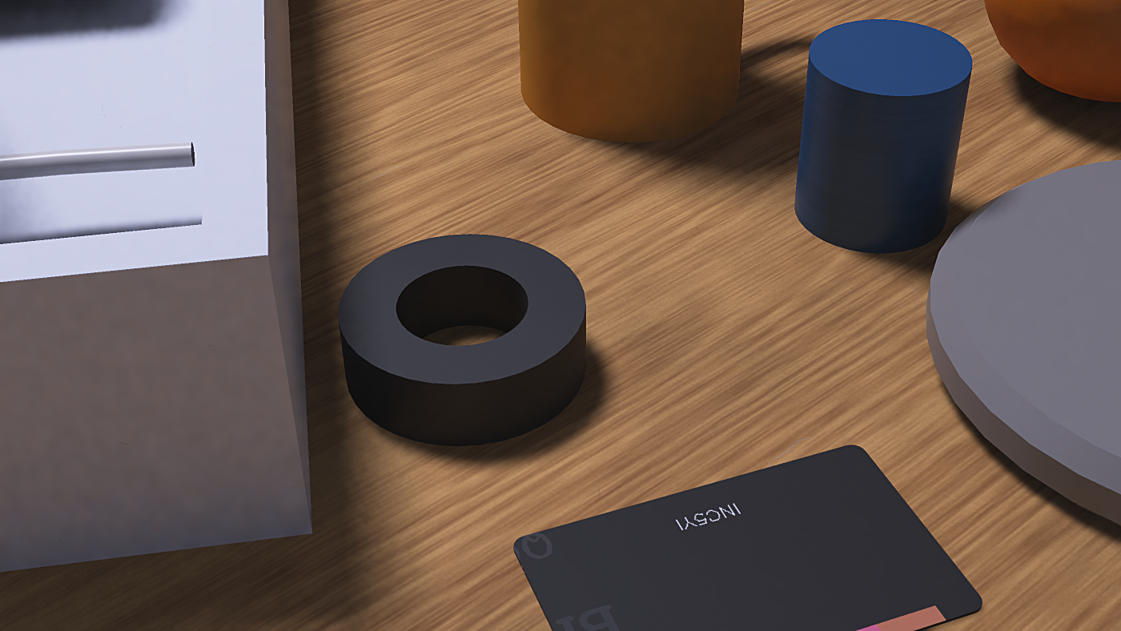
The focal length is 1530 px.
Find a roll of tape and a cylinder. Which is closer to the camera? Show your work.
Roll of tape: pixel (464, 377), depth ≈ 34.8 cm
Cylinder: pixel (881, 134), depth ≈ 39.5 cm
Comparison: 34.8 < 39.5
Answer: roll of tape
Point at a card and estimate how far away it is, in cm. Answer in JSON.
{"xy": [753, 557], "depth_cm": 32.8}
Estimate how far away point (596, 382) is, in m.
0.376
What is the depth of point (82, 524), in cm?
32.4
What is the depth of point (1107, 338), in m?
0.358
